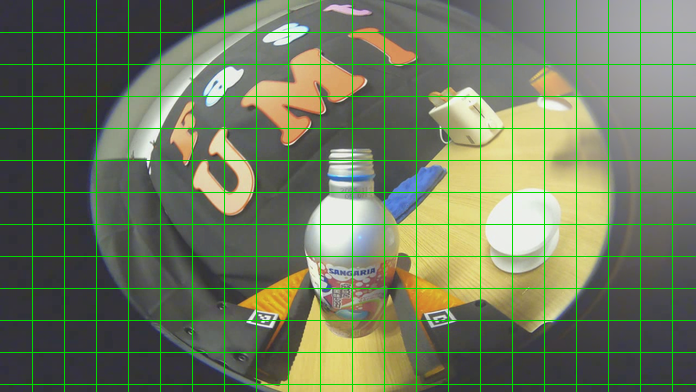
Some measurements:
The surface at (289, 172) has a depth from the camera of 51.1 cm.
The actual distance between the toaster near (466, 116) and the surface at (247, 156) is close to 66.9 cm.
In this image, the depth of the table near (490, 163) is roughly 28.1 cm.
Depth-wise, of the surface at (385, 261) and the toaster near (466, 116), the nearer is the surface at (385, 261).
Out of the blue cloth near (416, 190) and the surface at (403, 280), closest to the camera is the surface at (403, 280).
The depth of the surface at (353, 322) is 10.4 cm.
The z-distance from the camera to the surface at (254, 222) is 55.5 cm.
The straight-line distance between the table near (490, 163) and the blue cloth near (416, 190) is 20.2 cm.
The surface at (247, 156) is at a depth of 49.6 cm.
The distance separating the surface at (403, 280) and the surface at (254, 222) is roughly 58.2 cm.
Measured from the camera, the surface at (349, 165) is 9.3 cm away.
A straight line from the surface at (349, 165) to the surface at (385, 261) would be 6.5 cm long.
